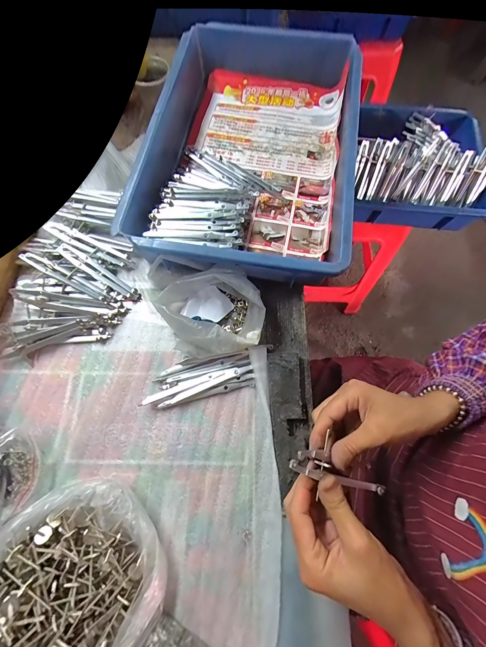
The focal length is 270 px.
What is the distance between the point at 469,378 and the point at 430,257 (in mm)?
990

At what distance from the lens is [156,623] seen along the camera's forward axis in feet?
0.874

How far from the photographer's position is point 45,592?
25.6 cm

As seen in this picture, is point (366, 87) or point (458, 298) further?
point (458, 298)

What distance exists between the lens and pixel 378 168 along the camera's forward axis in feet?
1.761

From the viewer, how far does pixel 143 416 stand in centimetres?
33.7

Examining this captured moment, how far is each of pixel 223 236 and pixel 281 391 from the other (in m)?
0.221

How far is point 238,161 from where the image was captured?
45.5cm

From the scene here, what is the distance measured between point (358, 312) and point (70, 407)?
964 millimetres

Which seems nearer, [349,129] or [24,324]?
[24,324]

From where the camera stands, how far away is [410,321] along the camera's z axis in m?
1.030

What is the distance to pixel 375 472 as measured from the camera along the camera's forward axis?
0.368m

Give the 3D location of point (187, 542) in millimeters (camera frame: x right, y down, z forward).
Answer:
(-61, 240, 296)

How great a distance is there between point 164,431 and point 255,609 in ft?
0.660

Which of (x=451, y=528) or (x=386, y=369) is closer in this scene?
(x=451, y=528)

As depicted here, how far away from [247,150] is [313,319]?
2.252 ft

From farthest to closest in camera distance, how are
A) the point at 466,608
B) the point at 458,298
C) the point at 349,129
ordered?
the point at 458,298 > the point at 349,129 > the point at 466,608

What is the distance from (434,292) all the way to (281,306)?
3.421ft

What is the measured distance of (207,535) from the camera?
0.972 feet

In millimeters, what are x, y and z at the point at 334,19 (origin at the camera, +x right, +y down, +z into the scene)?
(231, -763, 677)

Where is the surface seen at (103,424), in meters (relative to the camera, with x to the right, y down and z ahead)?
(-0.172, 0.124, 0.332)

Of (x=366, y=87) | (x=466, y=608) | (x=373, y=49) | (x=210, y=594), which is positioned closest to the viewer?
(x=466, y=608)

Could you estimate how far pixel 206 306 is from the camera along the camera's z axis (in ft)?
1.227
